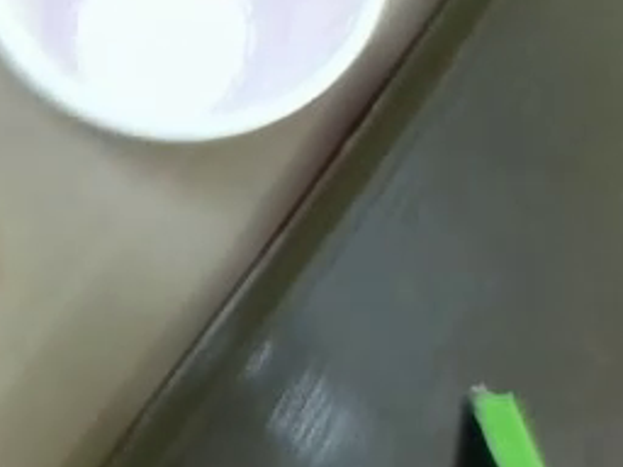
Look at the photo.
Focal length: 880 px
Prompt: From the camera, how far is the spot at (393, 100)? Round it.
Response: 30 centimeters

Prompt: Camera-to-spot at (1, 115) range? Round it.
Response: 28 centimeters

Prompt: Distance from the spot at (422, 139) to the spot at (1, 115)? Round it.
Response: 15 centimeters

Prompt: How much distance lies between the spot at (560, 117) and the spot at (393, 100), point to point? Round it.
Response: 7 centimeters

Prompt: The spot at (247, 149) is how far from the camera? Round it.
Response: 30 centimeters

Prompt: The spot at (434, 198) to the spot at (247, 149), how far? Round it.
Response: 7 centimeters

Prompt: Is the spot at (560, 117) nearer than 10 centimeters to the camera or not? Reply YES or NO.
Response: NO

